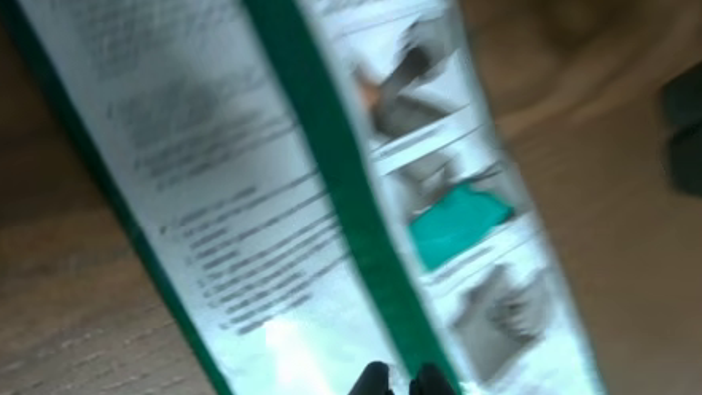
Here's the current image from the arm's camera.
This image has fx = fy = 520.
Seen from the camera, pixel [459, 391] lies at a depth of 180 mm.
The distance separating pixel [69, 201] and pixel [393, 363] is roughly 108 mm.
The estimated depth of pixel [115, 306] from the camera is 149 mm.
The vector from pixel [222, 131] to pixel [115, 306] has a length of 57 mm.
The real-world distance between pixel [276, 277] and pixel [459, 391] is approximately 80 mm.
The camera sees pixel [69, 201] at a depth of 146 mm.
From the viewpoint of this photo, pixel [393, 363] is 169 mm away.
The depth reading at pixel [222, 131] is 150 mm.
